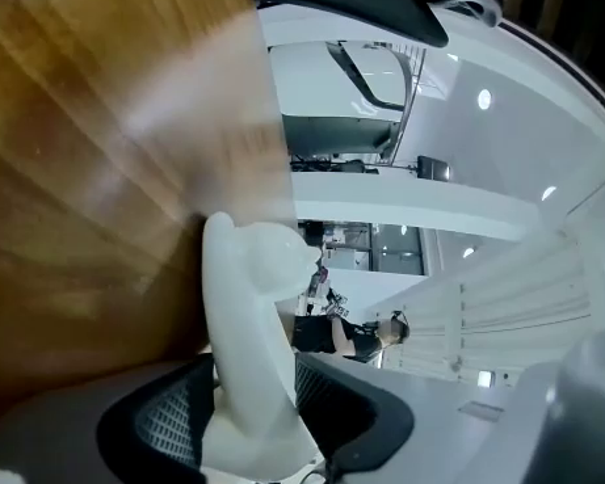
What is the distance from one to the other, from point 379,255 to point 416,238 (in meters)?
1.44

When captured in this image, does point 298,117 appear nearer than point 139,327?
No

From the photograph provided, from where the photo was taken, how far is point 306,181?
1.26m

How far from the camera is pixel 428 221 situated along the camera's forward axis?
1.25 m

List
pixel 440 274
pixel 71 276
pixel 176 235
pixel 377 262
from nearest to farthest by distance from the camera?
pixel 71 276
pixel 176 235
pixel 440 274
pixel 377 262

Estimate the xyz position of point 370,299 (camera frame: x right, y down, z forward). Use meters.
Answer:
(1.942, 1.572, 5.441)

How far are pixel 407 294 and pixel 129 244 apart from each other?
14.678 ft

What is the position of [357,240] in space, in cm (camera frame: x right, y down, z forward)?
(178.9, -5.4, 653.8)

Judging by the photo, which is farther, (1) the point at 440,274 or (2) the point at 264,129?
(1) the point at 440,274

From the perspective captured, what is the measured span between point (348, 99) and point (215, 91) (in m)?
1.25

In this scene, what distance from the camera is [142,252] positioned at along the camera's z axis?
0.06 m

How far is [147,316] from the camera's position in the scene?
0.06 m

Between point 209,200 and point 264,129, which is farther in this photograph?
point 264,129

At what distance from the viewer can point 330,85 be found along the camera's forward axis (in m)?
0.99

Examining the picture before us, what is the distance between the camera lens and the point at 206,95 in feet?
0.30

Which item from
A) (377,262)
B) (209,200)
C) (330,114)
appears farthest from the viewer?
(377,262)

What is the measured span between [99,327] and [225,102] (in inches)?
5.78

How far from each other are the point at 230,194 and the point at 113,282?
0.10 meters

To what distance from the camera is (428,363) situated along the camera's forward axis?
8.969 feet

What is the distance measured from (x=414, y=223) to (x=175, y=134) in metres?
1.46

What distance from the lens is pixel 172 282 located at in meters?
0.07

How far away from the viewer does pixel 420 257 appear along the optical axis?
20.019 feet

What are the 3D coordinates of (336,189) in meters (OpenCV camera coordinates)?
(0.212, -0.320, 1.226)
